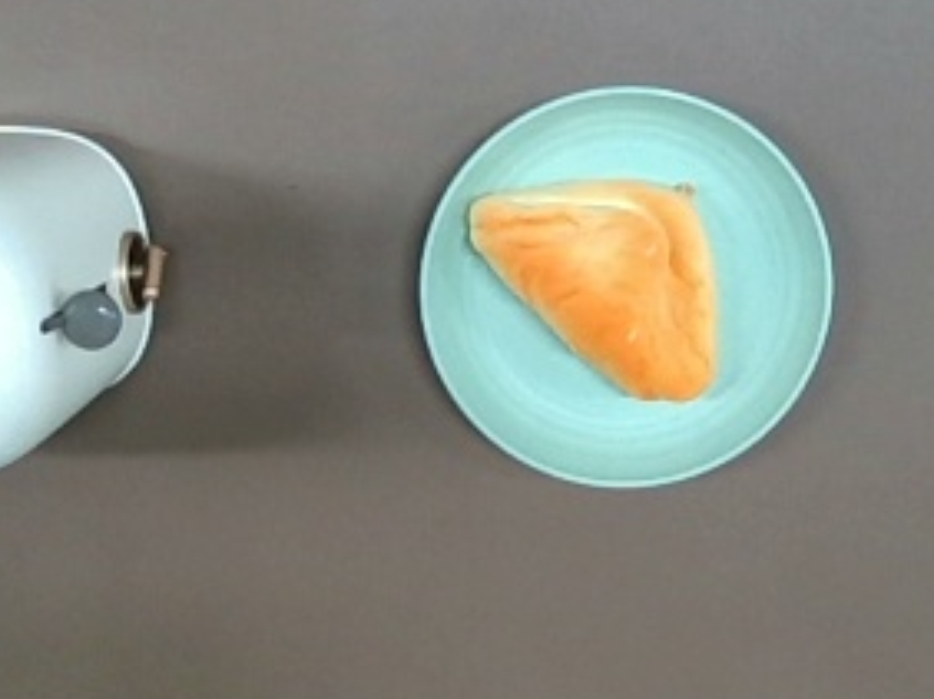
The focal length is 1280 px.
The breadth of the plate near (528, 392) is about 20 centimeters.
From the lens, the plate near (528, 392) is about 64 centimeters away.
